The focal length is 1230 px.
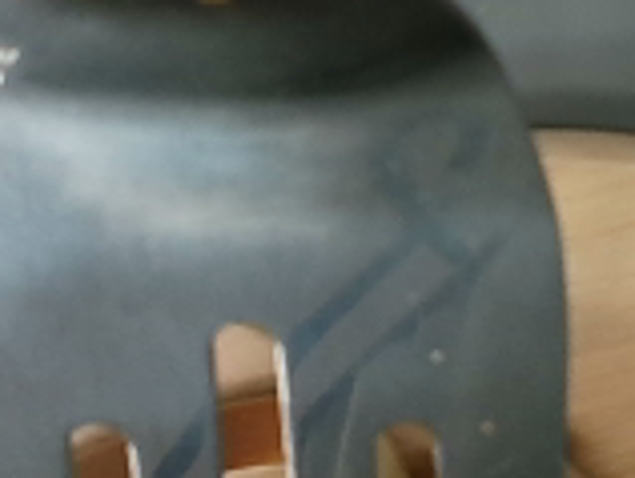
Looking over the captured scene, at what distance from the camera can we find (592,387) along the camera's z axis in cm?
17.8

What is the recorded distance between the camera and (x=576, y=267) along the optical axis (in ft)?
0.549

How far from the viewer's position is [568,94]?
0.565ft

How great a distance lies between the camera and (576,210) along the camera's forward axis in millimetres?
162

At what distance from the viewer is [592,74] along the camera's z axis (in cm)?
17.0

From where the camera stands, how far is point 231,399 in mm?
160

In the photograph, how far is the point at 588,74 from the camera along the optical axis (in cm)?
17.0

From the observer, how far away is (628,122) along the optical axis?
0.571 feet
